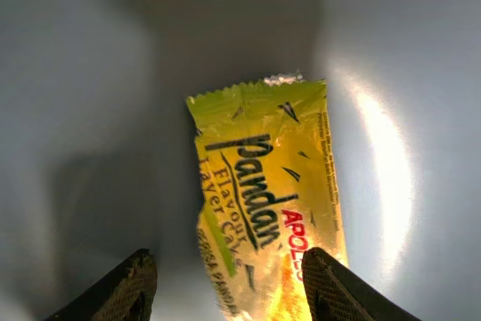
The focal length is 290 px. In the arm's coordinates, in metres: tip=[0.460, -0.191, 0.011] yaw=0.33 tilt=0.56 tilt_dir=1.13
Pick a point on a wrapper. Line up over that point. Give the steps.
Wrapper: pixel (271, 214)
Where the gripper would land: (223, 263)
Offset right in the image: about 0.012 m
Offset up in the image: about 0.018 m
Image right, in the arm's axes = (cos(yaw), sin(yaw)) = (cos(0.33), sin(0.33)) = (0.946, 0.324)
Image up, in the arm's axes = (-sin(yaw), cos(yaw)) = (-0.324, 0.946)
Move = offset right * image right + offset up * image up = 0.012 * (0.946, 0.324) + 0.018 * (-0.324, 0.946) = (0.006, 0.021) m
Goal = tip + move = (0.460, -0.191) + (0.006, 0.021) = (0.466, -0.170) m
Distance to move = sqrt(0.006^2 + 0.021^2) = 0.022 m
Lined up already (within 0.02 m)? 0.022 >= 0.02, so no
